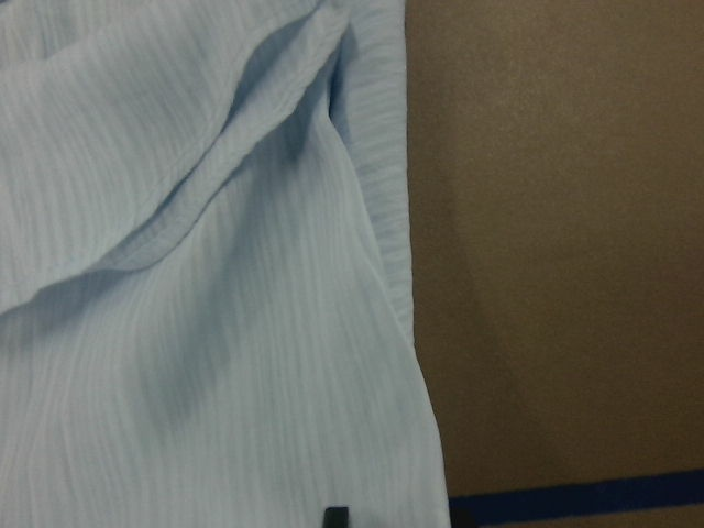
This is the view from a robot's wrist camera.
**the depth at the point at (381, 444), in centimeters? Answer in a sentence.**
The distance from the camera to the point at (381, 444) is 16.6 cm.

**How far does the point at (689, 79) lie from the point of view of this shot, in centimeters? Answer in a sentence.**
The distance from the camera to the point at (689, 79) is 16.6 cm.

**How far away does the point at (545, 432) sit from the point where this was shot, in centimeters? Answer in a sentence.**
Measured from the camera, the point at (545, 432) is 16.2 cm away.

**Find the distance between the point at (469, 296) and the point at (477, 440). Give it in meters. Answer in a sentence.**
distance from the point at (469, 296) to the point at (477, 440) is roughly 0.047 m

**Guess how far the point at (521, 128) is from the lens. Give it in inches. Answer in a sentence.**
The point at (521, 128) is at a depth of 6.9 in.

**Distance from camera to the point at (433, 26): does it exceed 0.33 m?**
No.

